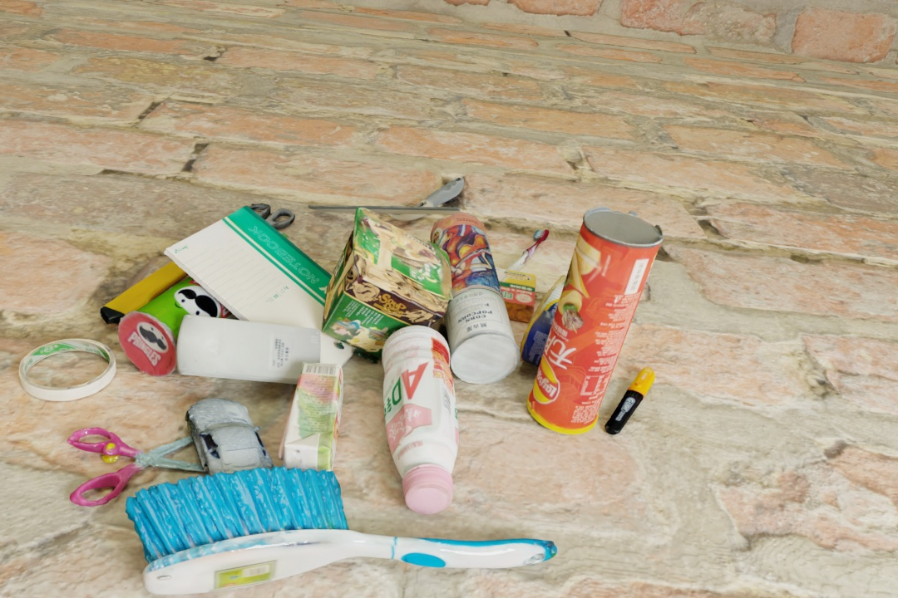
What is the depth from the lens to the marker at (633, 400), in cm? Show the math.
Edge pixels: (652, 369), (608, 433)
Physical span parallel to the image plane ≈ 8.0 cm
Span in the image = √((652 − 608)² + (433 − 369)²) = 78 px
Focal length ≈ 760 px
Distance from the camera = focal length × physical span / span in the image = 760 × 8.0 / 78 = 77.9 cm
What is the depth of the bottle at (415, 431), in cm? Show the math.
Edge pixels: (413, 325), (428, 513)
Physical span parallel to the image plane ≈ 17.1 cm
Span in the image = √((428 − 413)² + (513 − 325)²) = 189 px
Distance from the camera = focal length × physical span / span in the image = 760 × 17.1 / 189 = 68.8 cm
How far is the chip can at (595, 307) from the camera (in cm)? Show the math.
Edge pixels: (627, 214), (560, 432)
Physical span parallel to the image plane ≈ 21.1 cm
Span in the image = √((627 − 560)² + (432 − 214)²) = 228 px
Distance from the camera = focal length × physical span / span in the image = 760 × 21.1 / 228 = 70.3 cm
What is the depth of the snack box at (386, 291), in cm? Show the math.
Edge pixels: (406, 231), (362, 351)
Physical span parallel to the image plane ≈ 13.5 cm
Span in the image = √((406 − 362)² + (351 − 231)²) = 128 px
Distance from the camera = focal length × physical span / span in the image = 760 × 13.5 / 128 = 80.2 cm
